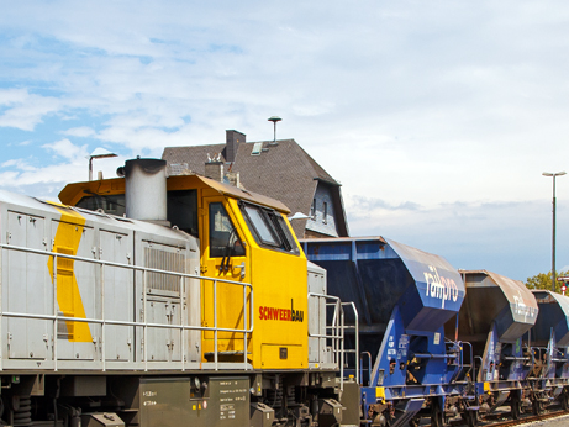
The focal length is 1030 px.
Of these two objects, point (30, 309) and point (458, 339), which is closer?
point (30, 309)

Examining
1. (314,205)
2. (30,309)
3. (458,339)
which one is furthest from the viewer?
(314,205)

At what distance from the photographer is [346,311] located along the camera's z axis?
17.3 meters

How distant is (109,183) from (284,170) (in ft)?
136

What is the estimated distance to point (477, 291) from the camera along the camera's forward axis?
21.9 meters

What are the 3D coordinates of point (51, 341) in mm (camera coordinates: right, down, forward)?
(-2132, 1164, 9238)

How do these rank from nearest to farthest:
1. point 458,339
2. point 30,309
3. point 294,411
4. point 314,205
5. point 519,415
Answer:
point 30,309 < point 294,411 < point 458,339 < point 519,415 < point 314,205

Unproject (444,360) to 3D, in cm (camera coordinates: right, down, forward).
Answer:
(295, 274, 1929)

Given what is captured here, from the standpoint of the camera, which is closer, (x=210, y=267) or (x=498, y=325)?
(x=210, y=267)

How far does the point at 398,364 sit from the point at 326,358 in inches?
120

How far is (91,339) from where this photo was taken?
9880 millimetres

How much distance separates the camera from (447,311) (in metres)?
18.7

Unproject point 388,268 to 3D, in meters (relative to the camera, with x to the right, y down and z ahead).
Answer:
(1.66, 0.91, 16.97)

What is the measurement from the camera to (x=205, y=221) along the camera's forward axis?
12.1 m

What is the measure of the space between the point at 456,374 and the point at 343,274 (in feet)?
14.2

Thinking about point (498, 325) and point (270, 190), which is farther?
point (270, 190)

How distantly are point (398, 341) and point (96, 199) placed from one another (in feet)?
23.3

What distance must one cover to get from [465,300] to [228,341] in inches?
423

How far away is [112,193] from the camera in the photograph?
11.8 m

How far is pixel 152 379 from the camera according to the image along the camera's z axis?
1023 cm

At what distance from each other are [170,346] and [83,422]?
1777 mm

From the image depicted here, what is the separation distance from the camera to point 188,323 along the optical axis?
38.0 ft

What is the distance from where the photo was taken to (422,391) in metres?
18.5
